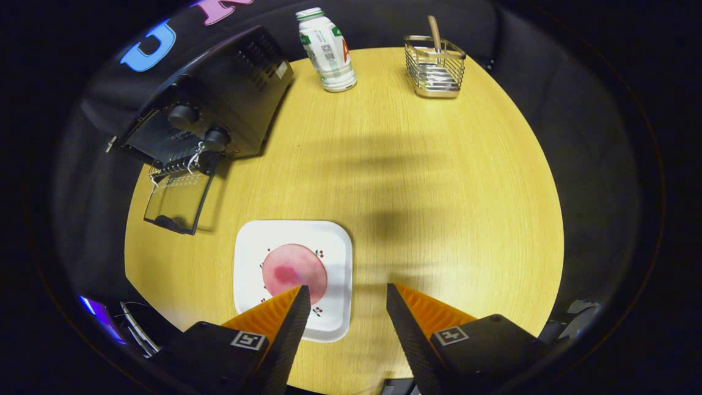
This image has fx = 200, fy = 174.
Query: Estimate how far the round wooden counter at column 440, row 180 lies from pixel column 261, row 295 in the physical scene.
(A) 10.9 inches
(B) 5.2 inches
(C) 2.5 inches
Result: A
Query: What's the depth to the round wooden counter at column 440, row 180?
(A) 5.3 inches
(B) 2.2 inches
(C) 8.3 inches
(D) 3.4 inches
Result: C
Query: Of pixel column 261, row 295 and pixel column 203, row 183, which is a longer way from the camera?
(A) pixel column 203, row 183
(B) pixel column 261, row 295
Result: A
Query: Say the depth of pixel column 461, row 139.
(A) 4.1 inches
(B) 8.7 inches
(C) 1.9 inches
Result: B
